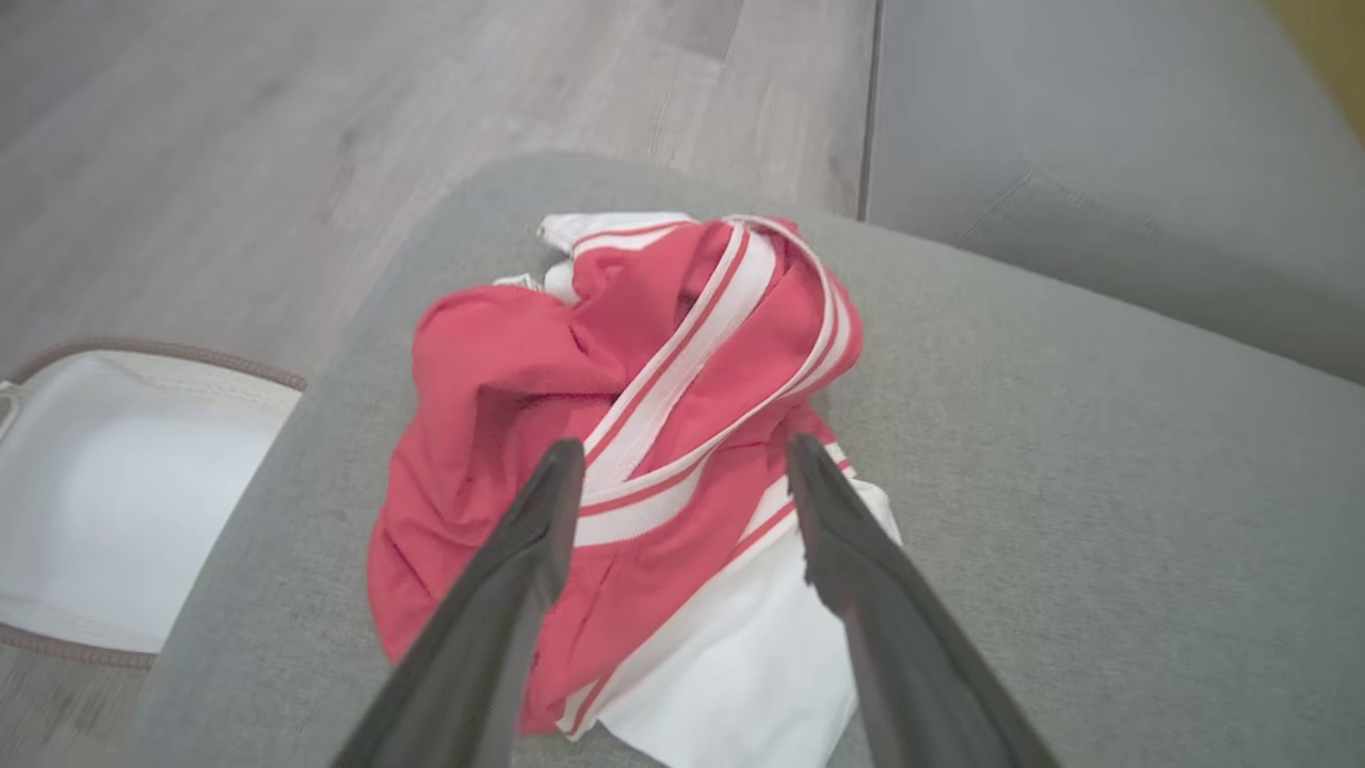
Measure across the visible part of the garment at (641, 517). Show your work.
Actual size ≈ 19.2 cm
Edges: (596, 727), (705, 221)
Size in the image = sqrt((705 - 596)^2 + (727 - 221)^2) = 518 px
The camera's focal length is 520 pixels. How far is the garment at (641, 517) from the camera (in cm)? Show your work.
Depth = focal length * actual size / size in the image = 520 * 19.2 / 518 = 19.3 cm
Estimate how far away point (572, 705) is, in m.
0.177
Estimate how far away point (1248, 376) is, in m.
0.320
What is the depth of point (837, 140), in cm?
93.4
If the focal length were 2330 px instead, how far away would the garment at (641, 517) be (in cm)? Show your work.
Depth = focal length * actual size / size in the image = 2330 * 19.2 / 518 = 86.4 cm
